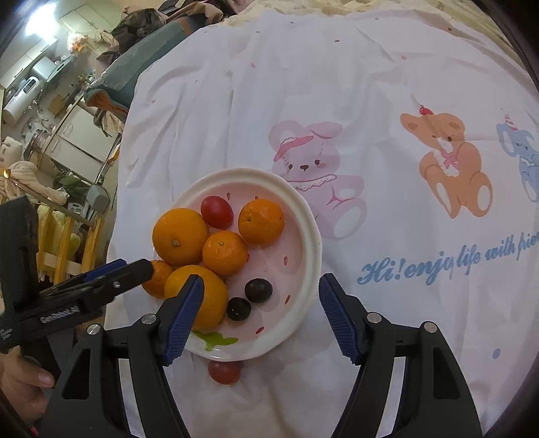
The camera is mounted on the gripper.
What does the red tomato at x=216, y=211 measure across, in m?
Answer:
0.04 m.
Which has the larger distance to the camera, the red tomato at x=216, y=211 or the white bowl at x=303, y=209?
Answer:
The red tomato.
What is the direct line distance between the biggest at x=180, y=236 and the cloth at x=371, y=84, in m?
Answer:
0.30 m.
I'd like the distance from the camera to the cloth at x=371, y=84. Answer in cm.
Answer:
20 cm.
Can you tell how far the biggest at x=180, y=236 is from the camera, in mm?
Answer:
192 mm.
